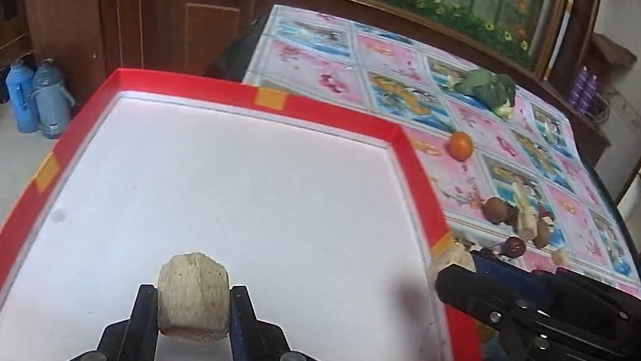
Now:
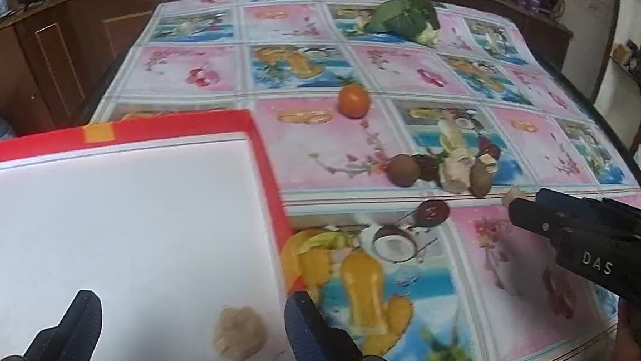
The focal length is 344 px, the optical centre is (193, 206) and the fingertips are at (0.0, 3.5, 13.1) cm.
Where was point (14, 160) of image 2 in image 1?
[166, 95]
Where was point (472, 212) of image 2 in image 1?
[534, 257]
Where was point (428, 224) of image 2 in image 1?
[511, 255]
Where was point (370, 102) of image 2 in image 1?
[472, 151]
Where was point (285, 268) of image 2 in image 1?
[436, 259]
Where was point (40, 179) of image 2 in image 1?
[193, 124]
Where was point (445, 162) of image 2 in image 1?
[522, 213]
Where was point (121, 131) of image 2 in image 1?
[289, 104]
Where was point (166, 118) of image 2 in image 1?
[334, 108]
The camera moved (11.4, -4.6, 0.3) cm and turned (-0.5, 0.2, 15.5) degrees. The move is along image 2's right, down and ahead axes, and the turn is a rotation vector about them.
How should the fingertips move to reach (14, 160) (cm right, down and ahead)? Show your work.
Same point in image 1: (166, 95)
Lens distortion: too large to triangulate
Depth ≈ 28.2 cm
Right of the camera ≈ -16.3 cm
Down from the camera ≈ -4.2 cm
From the fingertips = (right, down, depth) - fingertips = (-16.3, -4.2, 28.2) - (0.0, 3.5, 13.1) = (-16.3, -7.7, 15.1) cm
Between the fingers? no
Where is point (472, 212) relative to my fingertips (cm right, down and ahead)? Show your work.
Same point in image 1: (534, 257)
Lens distortion: too large to triangulate
Depth ≈ 20.0 cm
Right of the camera ≈ 21.4 cm
Down from the camera ≈ 0.5 cm
From the fingertips = (right, down, depth) - fingertips = (21.4, 0.5, 20.0) - (0.0, 3.5, 13.1) = (21.4, -3.0, 6.9) cm
Between the fingers? no
